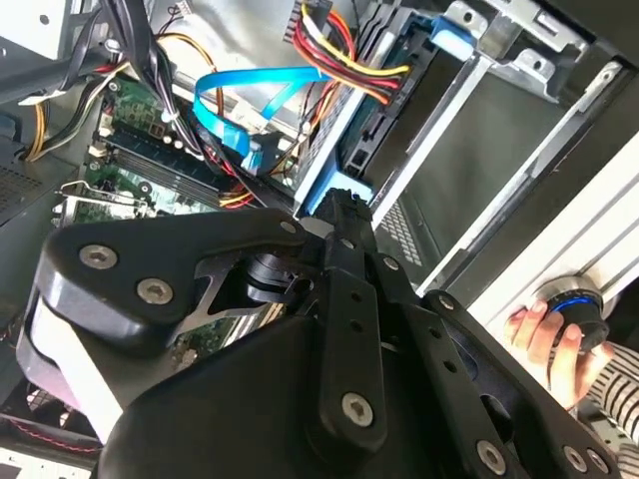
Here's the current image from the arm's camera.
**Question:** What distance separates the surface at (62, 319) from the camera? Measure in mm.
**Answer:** 65 mm

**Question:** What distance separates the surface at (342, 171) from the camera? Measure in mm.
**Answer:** 190 mm

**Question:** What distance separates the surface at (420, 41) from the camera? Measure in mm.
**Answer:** 161 mm

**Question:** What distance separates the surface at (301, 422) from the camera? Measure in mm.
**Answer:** 63 mm

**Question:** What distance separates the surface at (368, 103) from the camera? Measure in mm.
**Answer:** 186 mm

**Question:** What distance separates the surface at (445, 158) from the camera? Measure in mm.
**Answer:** 298 mm

